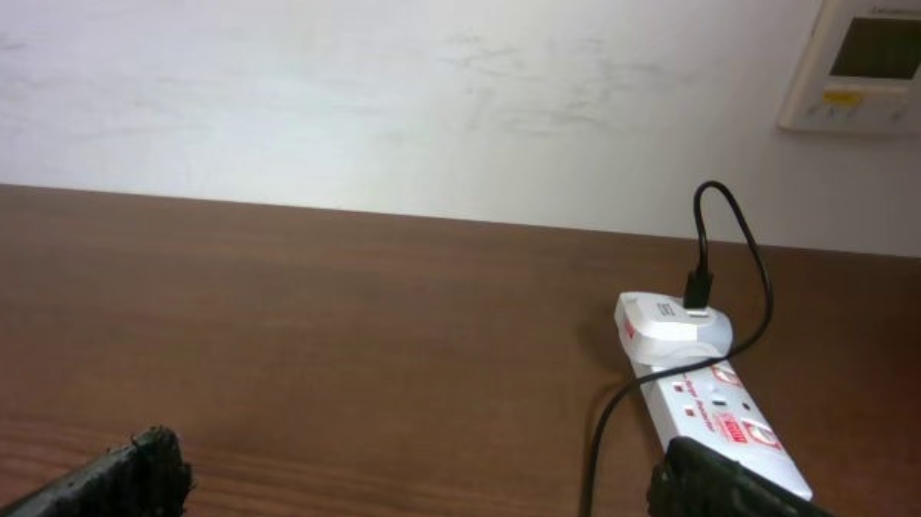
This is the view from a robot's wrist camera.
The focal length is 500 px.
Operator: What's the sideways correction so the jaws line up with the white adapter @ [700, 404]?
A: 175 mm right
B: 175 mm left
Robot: A
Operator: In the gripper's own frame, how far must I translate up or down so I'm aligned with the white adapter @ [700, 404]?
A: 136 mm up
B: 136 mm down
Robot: B
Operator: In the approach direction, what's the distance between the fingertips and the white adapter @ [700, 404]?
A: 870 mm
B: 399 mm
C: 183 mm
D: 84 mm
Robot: C
